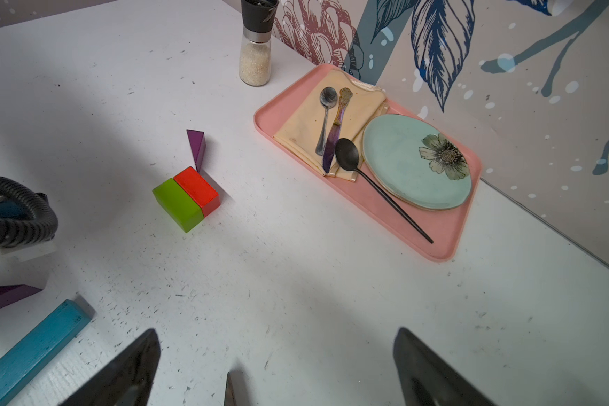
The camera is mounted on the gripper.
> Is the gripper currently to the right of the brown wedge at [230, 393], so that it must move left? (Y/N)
Y.
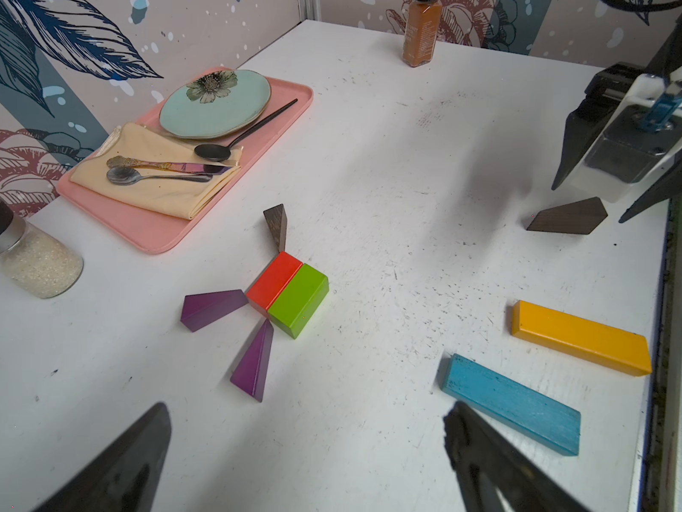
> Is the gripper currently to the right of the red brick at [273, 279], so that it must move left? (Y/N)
Y.
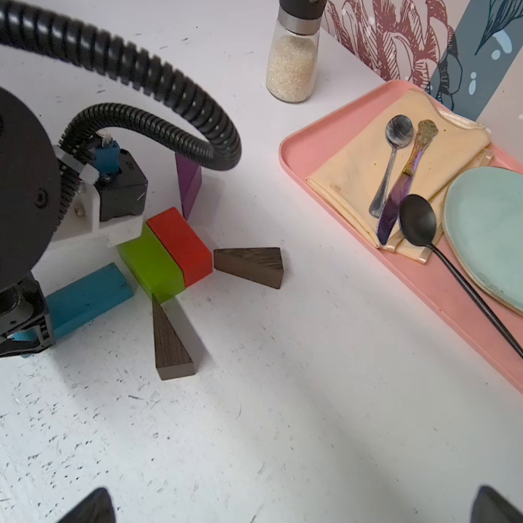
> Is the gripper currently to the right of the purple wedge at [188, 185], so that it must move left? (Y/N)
Y.
